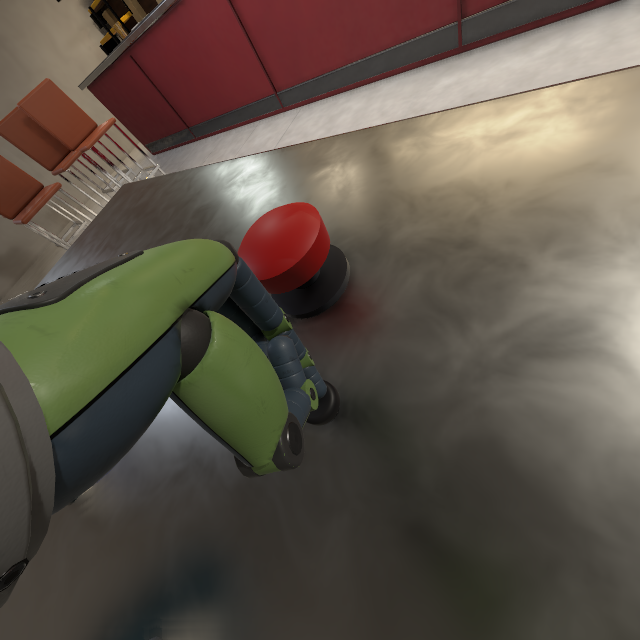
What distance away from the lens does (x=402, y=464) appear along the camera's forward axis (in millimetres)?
176

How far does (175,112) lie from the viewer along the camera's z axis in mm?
3344

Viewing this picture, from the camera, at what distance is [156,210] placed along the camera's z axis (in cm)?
62.6

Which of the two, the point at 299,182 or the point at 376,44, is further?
the point at 376,44

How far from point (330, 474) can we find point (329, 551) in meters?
0.04

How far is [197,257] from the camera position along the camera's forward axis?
9.3 centimetres

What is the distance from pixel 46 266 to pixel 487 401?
19.531 ft

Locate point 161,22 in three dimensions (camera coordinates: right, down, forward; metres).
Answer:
(-1.437, -2.698, 2.471)

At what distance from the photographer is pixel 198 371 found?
0.245ft

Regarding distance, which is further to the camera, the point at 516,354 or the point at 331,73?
the point at 331,73

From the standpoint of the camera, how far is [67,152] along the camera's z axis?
110.22 inches

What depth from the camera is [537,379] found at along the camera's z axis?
6.49 inches

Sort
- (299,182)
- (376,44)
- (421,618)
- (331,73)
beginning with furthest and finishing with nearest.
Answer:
1. (331,73)
2. (376,44)
3. (299,182)
4. (421,618)

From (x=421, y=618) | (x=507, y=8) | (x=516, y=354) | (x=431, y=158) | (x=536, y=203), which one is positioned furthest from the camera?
(x=507, y=8)

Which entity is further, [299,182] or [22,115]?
[22,115]

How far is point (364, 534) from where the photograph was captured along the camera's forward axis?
0.17m

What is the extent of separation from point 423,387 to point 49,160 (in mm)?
4079

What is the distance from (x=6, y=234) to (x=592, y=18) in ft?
23.47

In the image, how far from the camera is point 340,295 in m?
0.26

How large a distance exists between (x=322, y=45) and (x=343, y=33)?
0.645 feet

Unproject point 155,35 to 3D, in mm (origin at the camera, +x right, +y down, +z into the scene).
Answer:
(-1572, -2719, 2604)

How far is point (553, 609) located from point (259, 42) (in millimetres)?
3314

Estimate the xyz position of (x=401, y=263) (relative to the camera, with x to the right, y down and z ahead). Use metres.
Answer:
(0.075, -0.052, 0.250)
